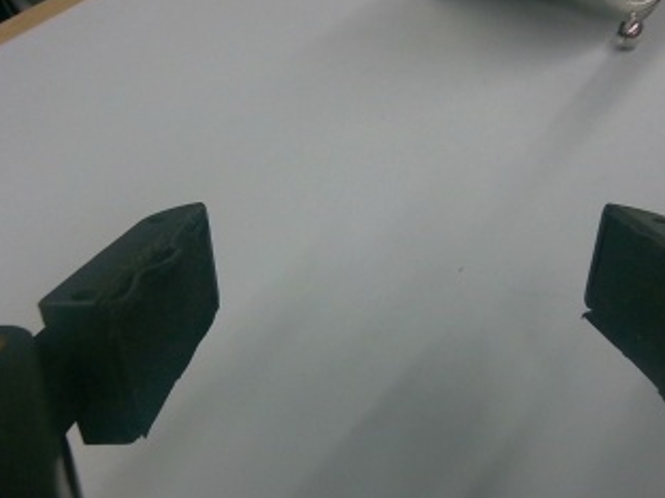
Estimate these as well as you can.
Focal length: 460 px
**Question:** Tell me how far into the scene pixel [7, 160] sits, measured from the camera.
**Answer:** ~247 mm

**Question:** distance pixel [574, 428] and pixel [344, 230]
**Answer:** ~98 mm

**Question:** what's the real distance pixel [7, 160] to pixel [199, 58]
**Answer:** ~111 mm

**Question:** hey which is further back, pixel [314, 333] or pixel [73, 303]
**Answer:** Pixel [314, 333]

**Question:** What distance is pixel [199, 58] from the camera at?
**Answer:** ~269 mm

